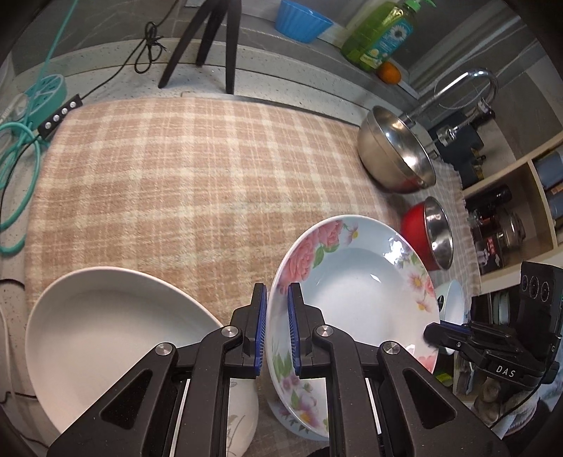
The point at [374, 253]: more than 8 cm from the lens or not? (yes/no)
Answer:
yes
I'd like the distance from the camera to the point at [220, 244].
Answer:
That's 17.1 cm.
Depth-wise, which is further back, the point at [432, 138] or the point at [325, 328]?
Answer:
The point at [432, 138] is further.
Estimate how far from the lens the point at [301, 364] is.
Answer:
I'd say 6.6 cm.
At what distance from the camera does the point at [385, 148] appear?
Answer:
Close to 22.8 cm.
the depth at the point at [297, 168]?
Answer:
It's roughly 23.5 cm from the lens.
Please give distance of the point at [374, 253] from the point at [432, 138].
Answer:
I'd say 72.0 cm.
